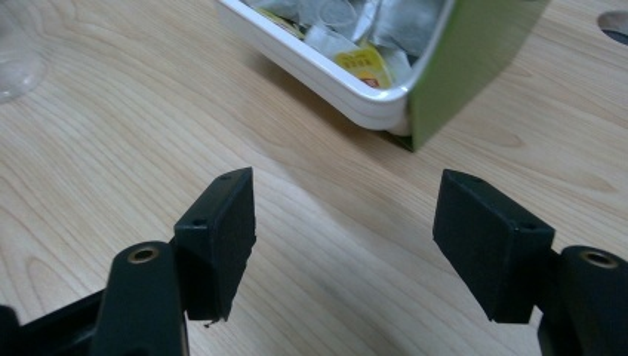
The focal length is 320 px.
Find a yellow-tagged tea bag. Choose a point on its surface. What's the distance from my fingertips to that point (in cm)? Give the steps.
Where the fingertips would meet: at (338, 196), depth ≈ 11.2 cm
Yellow-tagged tea bag: at (363, 63), depth ≈ 15.8 cm
Ahead = object depth - fingertip depth = 15.8 - 11.2 = 4.6 cm
Right of the fingertips ≈ 1.6 cm
Down from the fingertips ≈ -6.3 cm
Straight-line distance = √(ahead² + right² + down²) = √(4.6² + 1.6² + (-6.3)²) = 8.0 cm
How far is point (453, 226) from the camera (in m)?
0.090
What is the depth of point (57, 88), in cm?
22.1
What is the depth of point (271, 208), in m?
0.170
